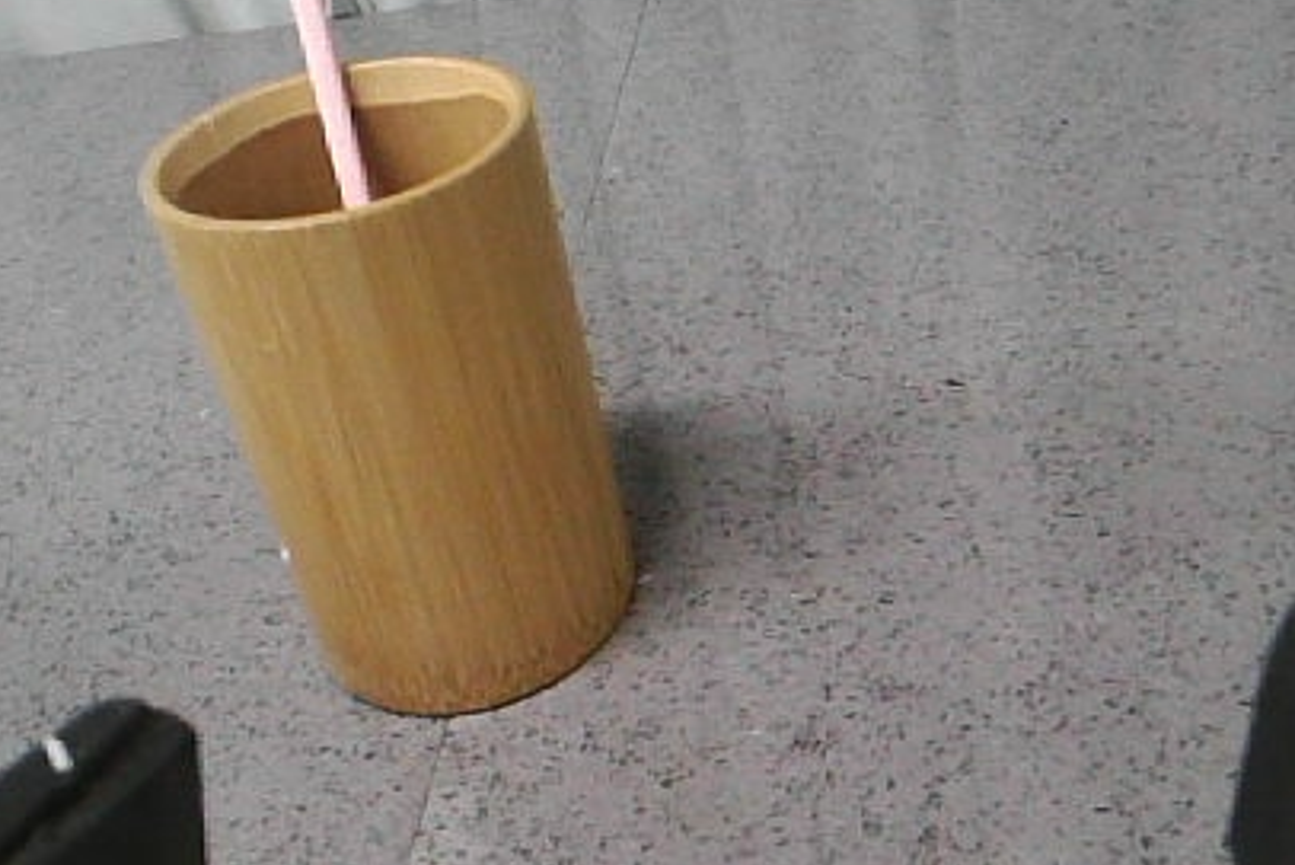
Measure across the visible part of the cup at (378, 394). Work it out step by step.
True size ≈ 7.5 cm
Endpoints: (238, 425), (583, 349)
Size in pixels = √((583 - 238)² + (425 - 349)²) = 353 px
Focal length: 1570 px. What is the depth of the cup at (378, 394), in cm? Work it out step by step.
Depth = focal length × true size / size in pixels = 1570 × 7.5 / 353 = 33.4 cm
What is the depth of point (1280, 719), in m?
0.107
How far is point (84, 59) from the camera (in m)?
0.797
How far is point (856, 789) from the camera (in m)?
0.329
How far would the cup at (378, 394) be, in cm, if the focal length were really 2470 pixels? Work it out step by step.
Depth = focal length × true size / size in pixels = 2470 × 7.5 / 353 = 52.5 cm
